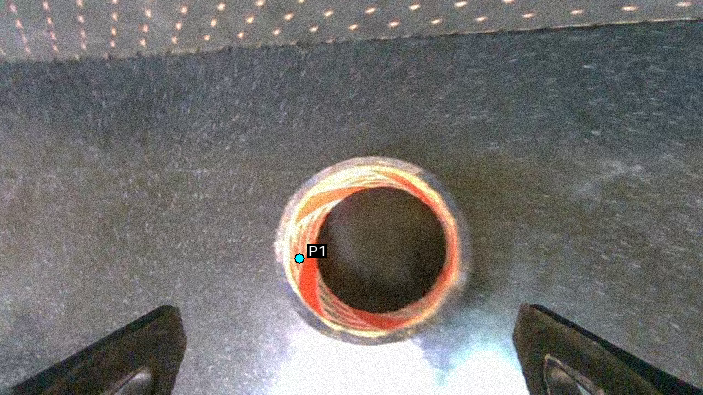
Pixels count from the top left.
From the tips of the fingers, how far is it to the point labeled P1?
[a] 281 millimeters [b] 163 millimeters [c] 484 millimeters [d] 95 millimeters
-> [d]
